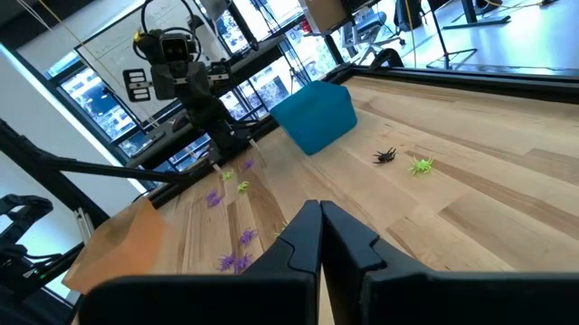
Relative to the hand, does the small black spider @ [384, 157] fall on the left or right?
right
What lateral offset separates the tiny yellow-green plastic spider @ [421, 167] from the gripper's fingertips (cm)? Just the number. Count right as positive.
13.6
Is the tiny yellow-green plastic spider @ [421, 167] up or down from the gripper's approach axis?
down
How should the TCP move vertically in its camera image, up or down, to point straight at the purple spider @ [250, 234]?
down
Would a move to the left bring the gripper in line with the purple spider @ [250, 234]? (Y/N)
Y
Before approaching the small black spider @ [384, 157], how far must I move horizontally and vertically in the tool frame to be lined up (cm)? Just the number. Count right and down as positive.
[10.9, 7.7]
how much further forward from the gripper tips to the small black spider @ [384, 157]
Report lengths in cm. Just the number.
27.7
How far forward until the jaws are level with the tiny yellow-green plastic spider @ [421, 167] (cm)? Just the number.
22.4
